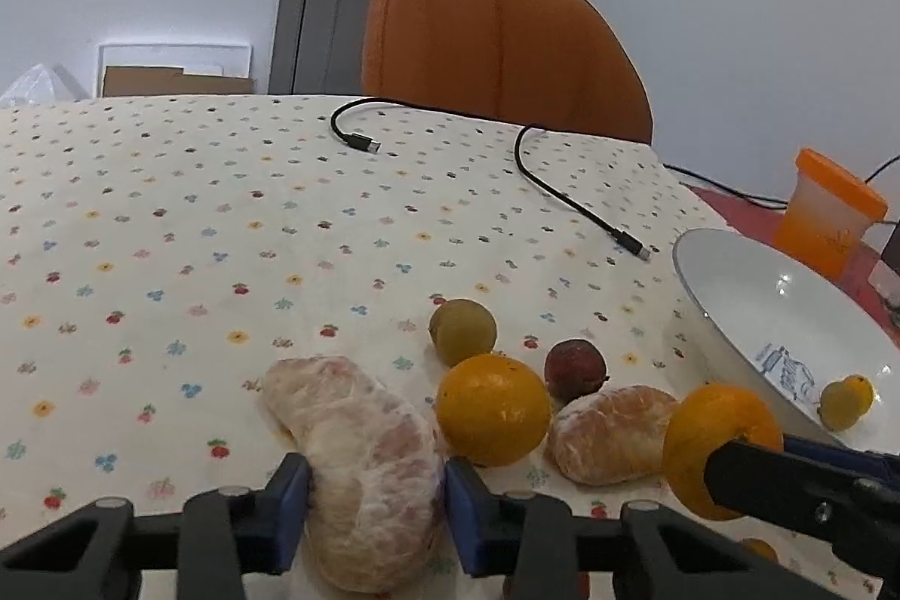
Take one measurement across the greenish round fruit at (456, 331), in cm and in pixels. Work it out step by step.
Real span ≈ 2.6 cm
Opposite edges: (431, 341), (493, 317)
Span in the image = sqrt((493 - 431)^2 + (341 - 317)^2) = 66 px
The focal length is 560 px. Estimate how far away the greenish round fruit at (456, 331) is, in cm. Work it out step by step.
Distance from the camera = focal length * real span / span in the image = 560 * 2.6 / 66 = 22.1 cm
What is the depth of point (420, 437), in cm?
13.8
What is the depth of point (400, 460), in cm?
13.4
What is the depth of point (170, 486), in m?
0.156
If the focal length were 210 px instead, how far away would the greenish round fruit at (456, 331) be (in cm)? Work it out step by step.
Distance from the camera = focal length * real span / span in the image = 210 * 2.6 / 66 = 8.3 cm
